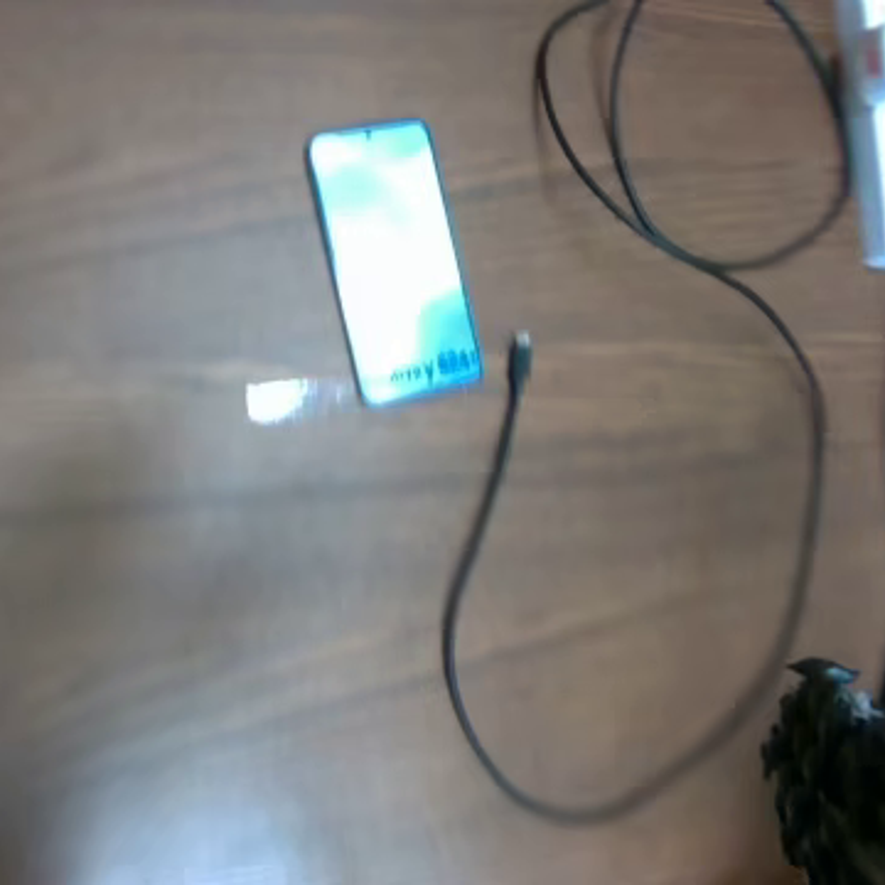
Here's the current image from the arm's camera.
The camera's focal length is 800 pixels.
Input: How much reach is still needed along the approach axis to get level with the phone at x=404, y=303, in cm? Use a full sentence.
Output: In the pointing direction, the distance still to close between the jaws and the phone at x=404, y=303 is 38.6 centimetres.
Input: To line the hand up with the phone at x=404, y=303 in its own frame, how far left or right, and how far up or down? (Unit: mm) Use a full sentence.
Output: To center the phone at x=404, y=303 on the tool axis, the gripper moves 35 millimetres right and 60 millimetres down.
